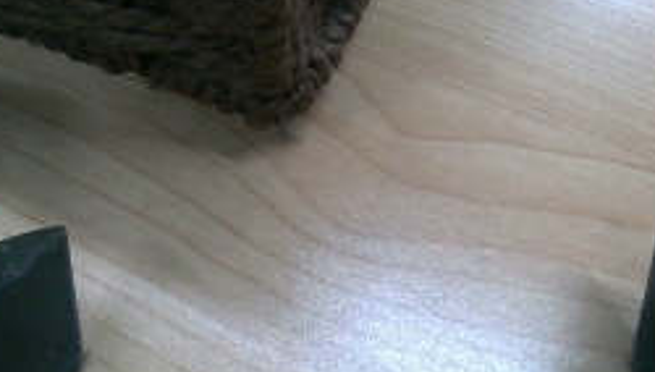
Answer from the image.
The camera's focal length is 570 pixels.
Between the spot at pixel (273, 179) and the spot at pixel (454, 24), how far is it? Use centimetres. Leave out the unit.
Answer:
5.6
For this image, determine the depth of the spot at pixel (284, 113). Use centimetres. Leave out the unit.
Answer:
10.9
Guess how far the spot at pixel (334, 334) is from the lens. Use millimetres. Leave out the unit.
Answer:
95
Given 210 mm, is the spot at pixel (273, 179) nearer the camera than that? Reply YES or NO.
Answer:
YES
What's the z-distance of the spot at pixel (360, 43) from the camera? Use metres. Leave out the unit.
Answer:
0.126
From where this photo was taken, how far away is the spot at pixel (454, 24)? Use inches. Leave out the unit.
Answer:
5.1
